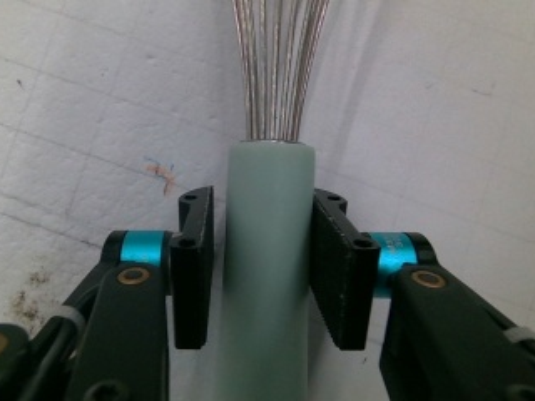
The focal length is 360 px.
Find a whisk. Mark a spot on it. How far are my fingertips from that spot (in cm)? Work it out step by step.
Where the fingertips would meet: at (255, 224), depth ≈ 11.4 cm
Whisk: at (261, 356), depth ≈ 8.2 cm
Ahead = object depth − fingertip depth = 8.2 − 11.4 = -3.2 cm
Right of the fingertips ≈ -0.1 cm
Down from the fingertips ≈ 2.8 cm
Straight-line distance = √(ahead² + right² + down²) = √((-3.2)² + (-0.1)² + 2.8²) = 4.3 cm
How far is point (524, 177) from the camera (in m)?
0.110
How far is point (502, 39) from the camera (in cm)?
11.2
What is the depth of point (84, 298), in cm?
6.6
